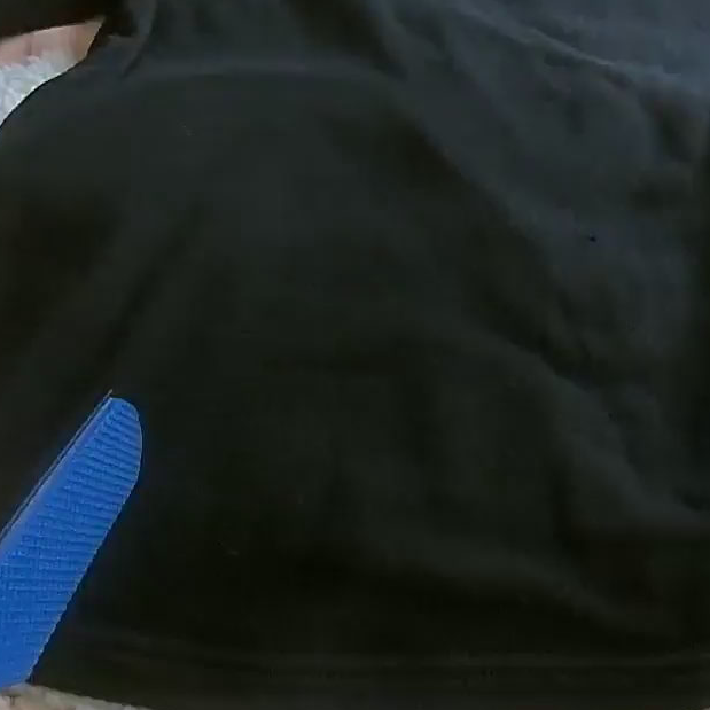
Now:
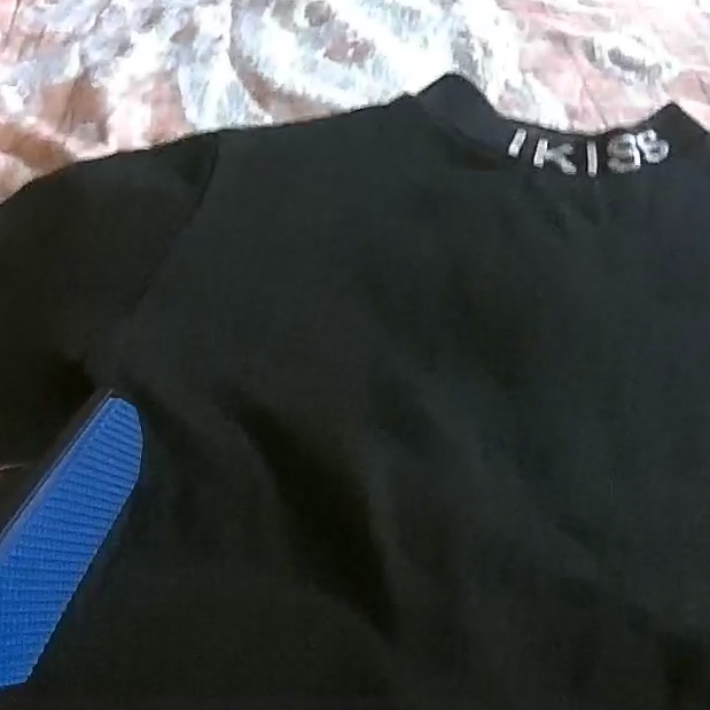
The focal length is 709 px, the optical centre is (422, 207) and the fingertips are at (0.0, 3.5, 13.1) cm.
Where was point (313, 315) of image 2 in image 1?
out of view
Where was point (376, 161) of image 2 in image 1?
out of view
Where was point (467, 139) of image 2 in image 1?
out of view
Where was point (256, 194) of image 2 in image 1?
out of view
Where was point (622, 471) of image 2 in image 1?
[588, 10]
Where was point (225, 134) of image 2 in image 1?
out of view
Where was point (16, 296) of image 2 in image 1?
out of view
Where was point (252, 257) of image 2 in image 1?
out of view
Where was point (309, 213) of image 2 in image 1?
out of view
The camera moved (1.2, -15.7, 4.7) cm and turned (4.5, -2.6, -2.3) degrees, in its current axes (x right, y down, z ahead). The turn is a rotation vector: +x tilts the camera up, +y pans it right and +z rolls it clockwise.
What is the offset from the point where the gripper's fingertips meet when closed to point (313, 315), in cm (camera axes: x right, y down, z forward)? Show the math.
In image 1: out of view, so can't triangulate
Depth ≈ 27.5 cm
Right of the camera = (x - centre x) × depth / focal length = (313 - 422) × 27.5 / 709 = -4.2 cm
Down from the camera = (y - centre y) × depth / focal length = (315 - 207) × 27.5 / 709 = 4.2 cm
From the fingertips = (right, down, depth) - fingertips = (-4.2, 4.2, 27.5) - (0.0, 3.5, 13.1) = (-4.2, 0.7, 14.4) cm
If I closed now, would that point be between the fingertips? no
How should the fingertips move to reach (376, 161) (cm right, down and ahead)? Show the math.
In image 1: out of view, so can't triangulate
Depth ≈ 33.4 cm
Right of the camera = (x - centre x) × depth / focal length = (376 - 422) × 33.4 / 709 = -2.2 cm
Down from the camera = (y - centre y) × depth / focal length = (161 - 207) × 33.4 / 709 = -2.2 cm
From the fingertips = (right, down, depth) - fingertips = (-2.2, -2.2, 33.4) - (0.0, 3.5, 13.1) = (-2.2, -5.7, 20.3) cm
If I closed now, would that point be between the fingertips? no
